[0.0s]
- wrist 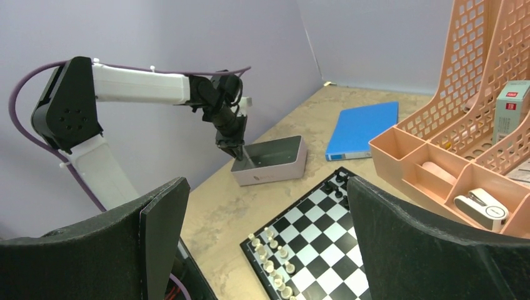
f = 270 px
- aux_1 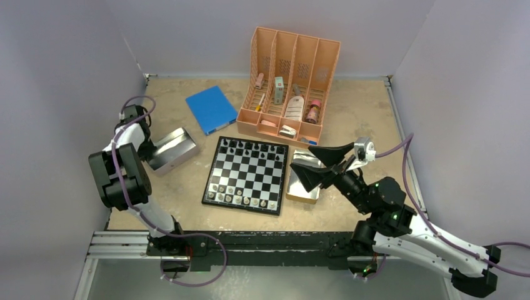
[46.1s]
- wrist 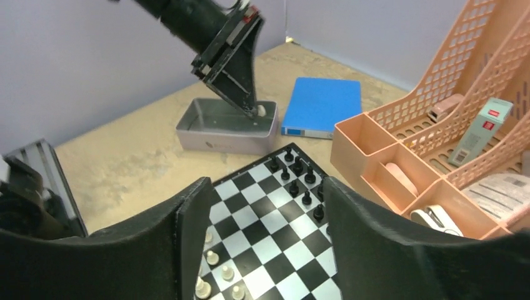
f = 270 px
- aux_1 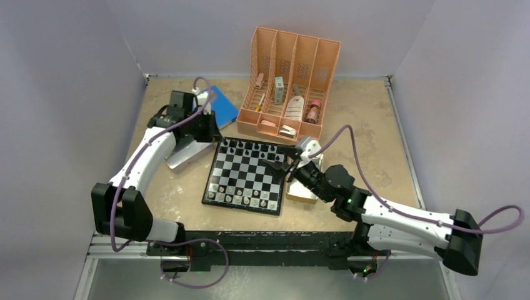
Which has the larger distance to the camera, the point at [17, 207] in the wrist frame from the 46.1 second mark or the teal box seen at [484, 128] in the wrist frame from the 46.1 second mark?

The teal box seen at [484, 128] in the wrist frame from the 46.1 second mark

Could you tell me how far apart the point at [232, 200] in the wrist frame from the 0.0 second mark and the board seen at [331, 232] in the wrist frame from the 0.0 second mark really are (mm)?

302 mm

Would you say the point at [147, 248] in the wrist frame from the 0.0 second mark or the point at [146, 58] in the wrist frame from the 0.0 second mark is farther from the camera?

The point at [146, 58] in the wrist frame from the 0.0 second mark

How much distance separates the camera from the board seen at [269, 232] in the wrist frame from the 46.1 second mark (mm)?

398 mm

